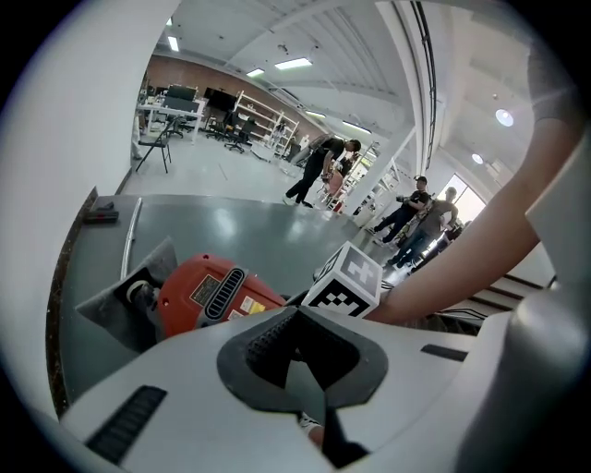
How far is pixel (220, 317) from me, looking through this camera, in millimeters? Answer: Its depth is about 189 mm.
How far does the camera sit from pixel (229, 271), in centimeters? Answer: It's about 26 cm away.
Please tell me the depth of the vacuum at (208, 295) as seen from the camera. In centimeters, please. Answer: Depth: 22 cm.
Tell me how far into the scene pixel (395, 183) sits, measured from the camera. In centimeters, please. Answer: Roughly 362 cm.
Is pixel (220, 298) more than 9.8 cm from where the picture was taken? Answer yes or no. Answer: yes
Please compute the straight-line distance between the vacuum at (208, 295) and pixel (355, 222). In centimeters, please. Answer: roughly 307 cm
